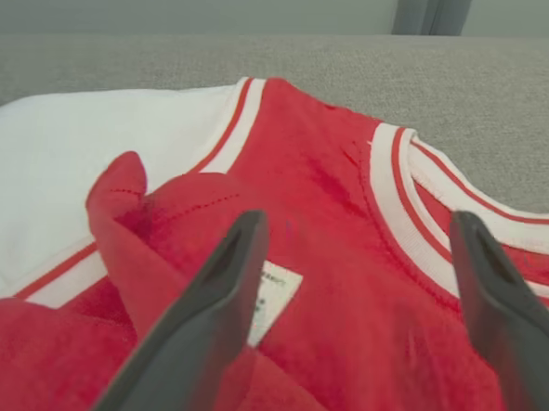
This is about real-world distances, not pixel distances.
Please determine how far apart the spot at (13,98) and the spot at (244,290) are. Approximately 8.6 inches.
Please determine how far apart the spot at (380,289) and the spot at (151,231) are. Approximately 3.2 inches.
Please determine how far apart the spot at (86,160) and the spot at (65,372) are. Approximately 3.5 inches.
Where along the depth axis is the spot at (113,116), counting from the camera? Approximately 8.3 inches.
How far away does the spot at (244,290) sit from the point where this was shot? Approximately 3.4 inches.
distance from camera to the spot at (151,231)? Approximately 6.5 inches.
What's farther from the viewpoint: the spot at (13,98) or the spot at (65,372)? The spot at (13,98).
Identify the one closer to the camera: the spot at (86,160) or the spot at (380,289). The spot at (380,289).
